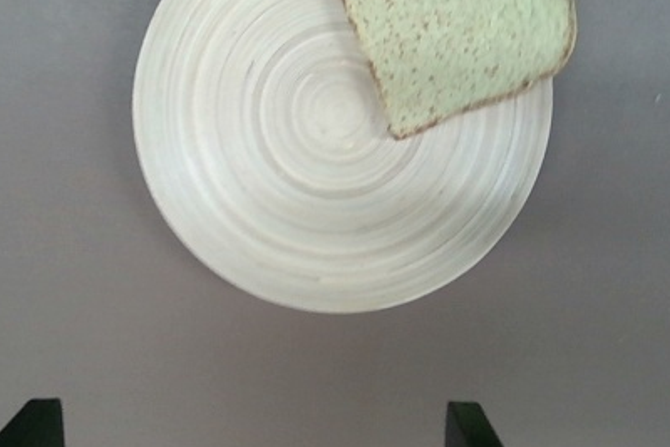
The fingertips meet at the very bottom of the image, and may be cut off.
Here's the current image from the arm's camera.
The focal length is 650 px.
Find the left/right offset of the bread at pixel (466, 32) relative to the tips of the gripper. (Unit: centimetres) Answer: right 12.8 centimetres
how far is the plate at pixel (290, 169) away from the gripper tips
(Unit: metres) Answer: roughly 0.347 metres
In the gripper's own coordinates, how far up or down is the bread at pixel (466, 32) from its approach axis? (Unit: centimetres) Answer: up 14.8 centimetres
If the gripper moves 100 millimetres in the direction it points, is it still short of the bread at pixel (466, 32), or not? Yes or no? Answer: yes
